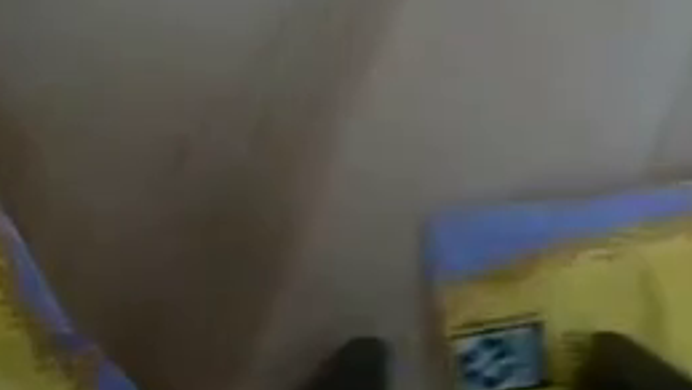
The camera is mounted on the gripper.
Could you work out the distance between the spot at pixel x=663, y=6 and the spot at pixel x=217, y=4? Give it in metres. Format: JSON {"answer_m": 0.06}
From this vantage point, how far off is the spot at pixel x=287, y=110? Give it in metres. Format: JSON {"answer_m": 0.10}
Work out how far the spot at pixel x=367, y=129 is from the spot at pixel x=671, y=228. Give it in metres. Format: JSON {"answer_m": 0.04}
